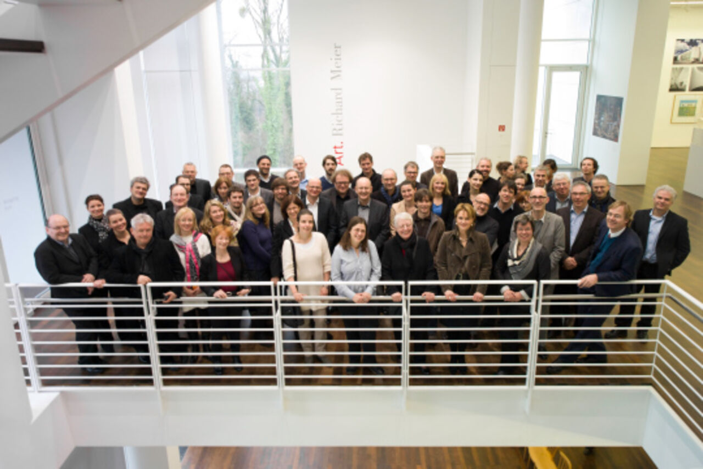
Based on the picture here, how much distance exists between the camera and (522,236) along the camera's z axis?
422 cm

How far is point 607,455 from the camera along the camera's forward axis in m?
6.95

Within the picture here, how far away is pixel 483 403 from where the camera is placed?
428 centimetres

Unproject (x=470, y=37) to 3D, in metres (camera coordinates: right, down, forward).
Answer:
(2.01, -3.32, 9.57)

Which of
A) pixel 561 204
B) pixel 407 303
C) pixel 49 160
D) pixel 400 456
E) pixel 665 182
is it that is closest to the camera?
pixel 407 303

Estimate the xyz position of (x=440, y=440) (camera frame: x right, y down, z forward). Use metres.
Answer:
(0.68, 1.58, 4.36)

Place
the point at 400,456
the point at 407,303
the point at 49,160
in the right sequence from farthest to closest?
the point at 400,456 > the point at 49,160 > the point at 407,303

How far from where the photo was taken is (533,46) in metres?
8.83

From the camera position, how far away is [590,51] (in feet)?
39.4

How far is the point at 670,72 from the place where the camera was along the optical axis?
14922 millimetres

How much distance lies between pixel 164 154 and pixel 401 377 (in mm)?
5599

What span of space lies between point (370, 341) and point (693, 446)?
213 cm

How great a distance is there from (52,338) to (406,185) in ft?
11.6

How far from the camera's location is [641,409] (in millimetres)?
4195

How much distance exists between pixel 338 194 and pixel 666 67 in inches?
522

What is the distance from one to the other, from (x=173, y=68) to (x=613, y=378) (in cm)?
712

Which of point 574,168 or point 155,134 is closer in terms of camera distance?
point 155,134

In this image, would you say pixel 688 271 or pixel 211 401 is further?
pixel 688 271

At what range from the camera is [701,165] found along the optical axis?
32.9ft

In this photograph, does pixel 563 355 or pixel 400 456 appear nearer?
pixel 563 355

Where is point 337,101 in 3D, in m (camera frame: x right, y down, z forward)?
(-0.25, -2.36, 10.12)

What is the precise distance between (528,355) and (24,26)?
3.82 metres

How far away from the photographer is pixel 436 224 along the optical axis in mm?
4715
